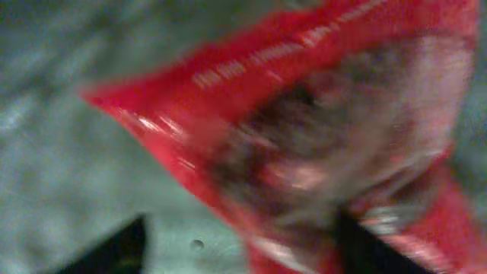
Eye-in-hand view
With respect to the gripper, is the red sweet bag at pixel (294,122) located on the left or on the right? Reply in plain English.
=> Going by the photo, right.
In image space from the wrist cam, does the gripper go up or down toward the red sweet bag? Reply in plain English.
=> Up, in its own frame.
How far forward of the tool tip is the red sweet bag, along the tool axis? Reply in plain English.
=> 28 millimetres or so.
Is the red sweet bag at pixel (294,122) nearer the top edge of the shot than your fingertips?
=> Yes.
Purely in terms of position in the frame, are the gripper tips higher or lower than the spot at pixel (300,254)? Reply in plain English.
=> In the frame, the gripper tips appear higher than the spot at pixel (300,254).
